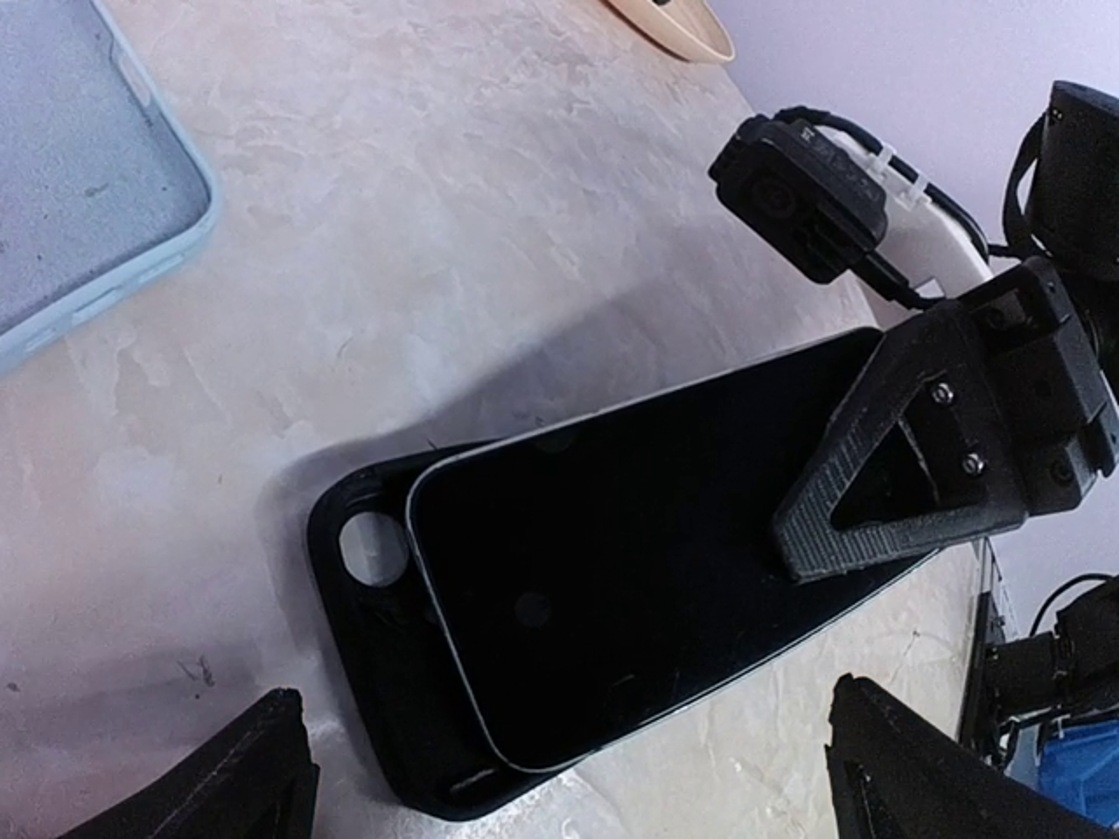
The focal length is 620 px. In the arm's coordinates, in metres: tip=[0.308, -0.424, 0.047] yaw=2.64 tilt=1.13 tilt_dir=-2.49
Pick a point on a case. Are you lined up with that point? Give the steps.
Case: at (373, 686)
Going straight down, the gripper lands at: (473, 728)
Error right in the image ~ -0.020 m
Error up in the image ~ 0.007 m
Image right, in the arm's axes = (cos(yaw), sin(yaw)) = (cos(2.64), sin(2.64)) = (-0.877, 0.481)
Image up, in the arm's axes = (-sin(yaw), cos(yaw)) = (-0.481, -0.877)
Move = error right * image right + error up * image up = -0.020 * (-0.877, 0.481) + 0.007 * (-0.481, -0.877) = (0.014, -0.016) m
Target = tip + move = (0.308, -0.424) + (0.014, -0.016) = (0.322, -0.440) m
Distance to move = sqrt(0.014**2 + (-0.016)**2) = 0.021 m
Lined up (within 0.02 m)? 0.021 >= 0.02, so no
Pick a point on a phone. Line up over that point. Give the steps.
Phone: at (612, 568)
Going straight down, the gripper lands at: (473, 728)
Error right in the image ~ 0.022 m
Error up in the image ~ 0.033 m
Image right, in the arm's axes = (cos(yaw), sin(yaw)) = (cos(2.64), sin(2.64)) = (-0.877, 0.481)
Image up, in the arm's axes = (-sin(yaw), cos(yaw)) = (-0.481, -0.877)
Move = error right * image right + error up * image up = 0.022 * (-0.877, 0.481) + 0.033 * (-0.481, -0.877) = (-0.035, -0.018) m
Target = tip + move = (0.308, -0.424) + (-0.035, -0.018) = (0.273, -0.442) m
Distance to move = sqrt((-0.035)**2 + (-0.018)**2) = 0.039 m
Already lined up (within 0.02 m)? 0.039 >= 0.02, so no
